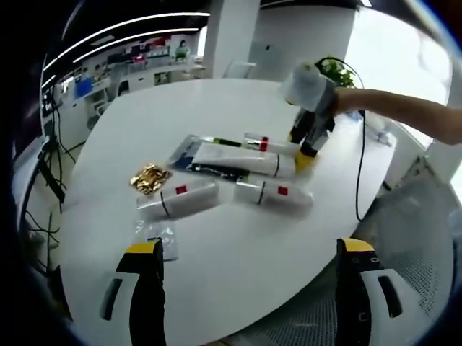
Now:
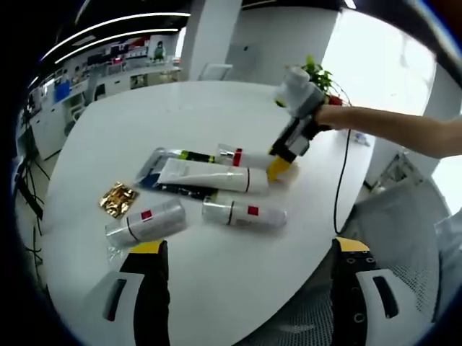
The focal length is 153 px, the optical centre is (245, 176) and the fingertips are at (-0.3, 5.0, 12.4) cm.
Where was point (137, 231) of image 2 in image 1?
[170, 205]
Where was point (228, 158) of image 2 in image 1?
[254, 146]
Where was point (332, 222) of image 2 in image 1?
[354, 208]
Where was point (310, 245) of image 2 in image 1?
[334, 227]
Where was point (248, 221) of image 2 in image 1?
[278, 201]
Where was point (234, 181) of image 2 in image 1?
[265, 164]
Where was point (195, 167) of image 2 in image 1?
[228, 151]
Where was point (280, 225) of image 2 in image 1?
[307, 206]
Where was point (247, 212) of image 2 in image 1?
[278, 192]
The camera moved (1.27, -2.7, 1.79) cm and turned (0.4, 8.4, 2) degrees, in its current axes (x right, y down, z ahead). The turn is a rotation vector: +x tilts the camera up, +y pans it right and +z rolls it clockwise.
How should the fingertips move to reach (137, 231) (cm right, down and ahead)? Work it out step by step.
Same point in image 1: (170, 205)
Lens distortion: too large to triangulate
Depth by eye ≈ 14.8 cm
Right of the camera ≈ -13.7 cm
Down from the camera ≈ 7.0 cm
From the fingertips = (right, down, depth) - fingertips = (-13.7, 7.0, 14.8) - (-0.3, 5.0, 12.4) = (-13.4, 2.0, 2.4) cm
Between the fingers? no
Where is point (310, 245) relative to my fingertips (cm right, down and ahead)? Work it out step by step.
Same point in image 1: (334, 227)
Lens distortion: too large to triangulate
Depth by eye ≈ 21.3 cm
Right of the camera ≈ 10.4 cm
Down from the camera ≈ 11.2 cm
From the fingertips = (right, down, depth) - fingertips = (10.4, 11.2, 21.3) - (-0.3, 5.0, 12.4) = (10.7, 6.2, 8.9) cm
Between the fingers? no
